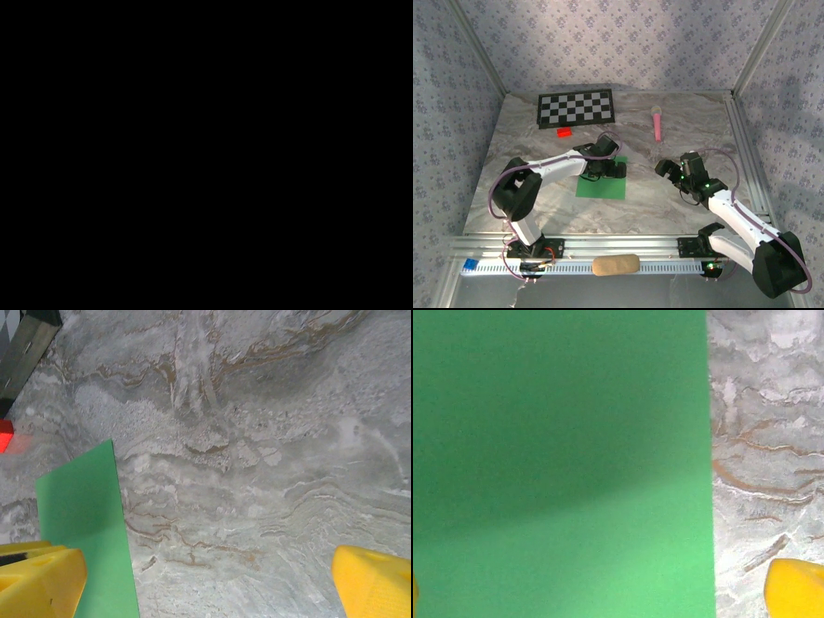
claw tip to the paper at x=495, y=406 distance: 60 millimeters
